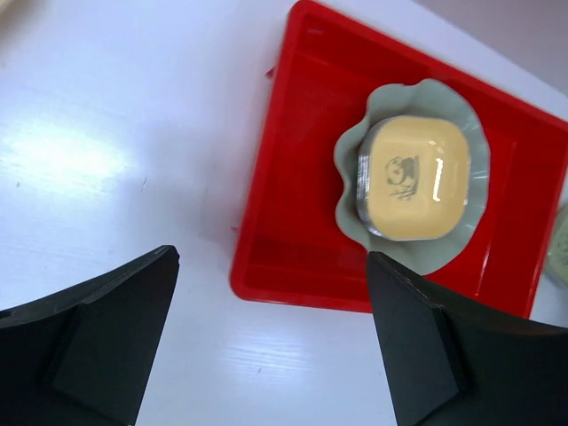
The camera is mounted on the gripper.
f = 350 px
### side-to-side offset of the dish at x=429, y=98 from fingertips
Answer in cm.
Roughly 17.1 cm to the right for the dish at x=429, y=98.

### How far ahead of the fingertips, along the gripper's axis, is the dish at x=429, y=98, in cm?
It's 27.9 cm.

